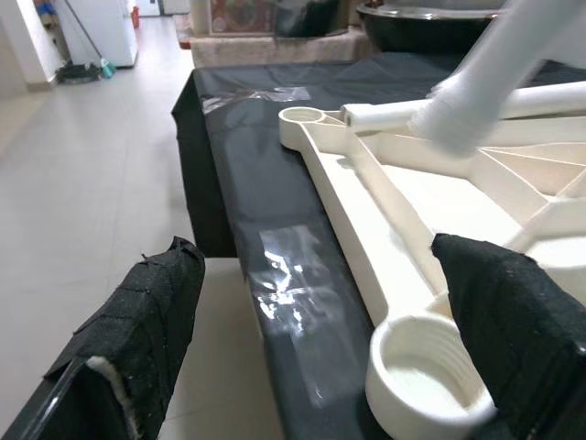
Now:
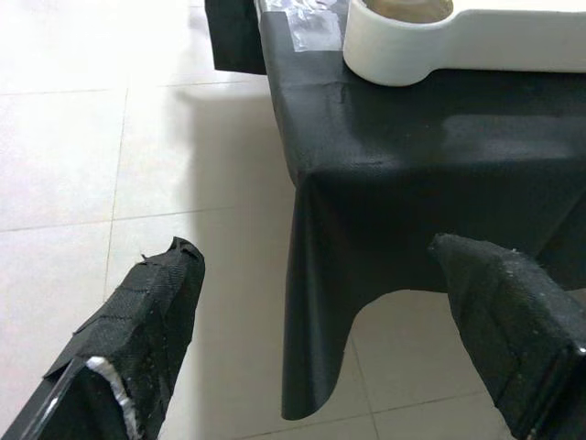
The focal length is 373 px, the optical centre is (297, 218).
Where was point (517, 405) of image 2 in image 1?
on the gripper
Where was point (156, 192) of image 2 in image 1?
hidden
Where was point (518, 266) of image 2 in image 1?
on the gripper
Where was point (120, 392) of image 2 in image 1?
on the gripper
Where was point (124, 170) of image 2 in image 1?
hidden
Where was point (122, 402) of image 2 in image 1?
on the gripper
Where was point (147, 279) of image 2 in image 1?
on the gripper
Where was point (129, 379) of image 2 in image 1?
on the gripper
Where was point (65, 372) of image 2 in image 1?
on the gripper
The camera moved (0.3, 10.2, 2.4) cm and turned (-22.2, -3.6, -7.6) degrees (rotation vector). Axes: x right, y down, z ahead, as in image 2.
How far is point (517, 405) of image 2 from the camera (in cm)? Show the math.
In image 1: it moves with the camera, so can't triangulate
Depth by eye ≈ 6.9 cm
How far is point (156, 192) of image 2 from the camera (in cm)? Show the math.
In image 1: hidden, so can't triangulate
Depth by eye ≈ 97.0 cm
